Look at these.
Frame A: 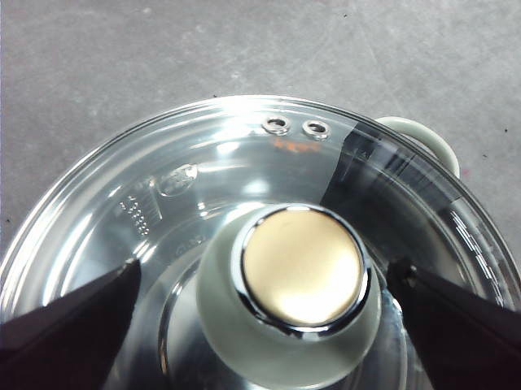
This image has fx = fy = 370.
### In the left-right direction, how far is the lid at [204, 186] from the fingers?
3.9 centimetres to the left.

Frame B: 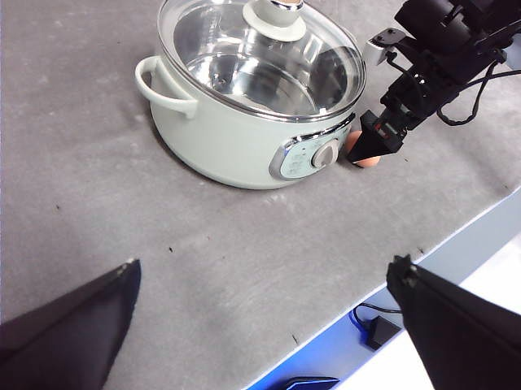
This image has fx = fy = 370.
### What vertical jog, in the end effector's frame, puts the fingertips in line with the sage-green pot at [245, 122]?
1.3 centimetres up.

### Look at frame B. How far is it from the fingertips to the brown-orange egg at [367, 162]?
Around 42.7 centimetres.

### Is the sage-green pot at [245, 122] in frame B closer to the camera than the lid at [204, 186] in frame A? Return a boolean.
False

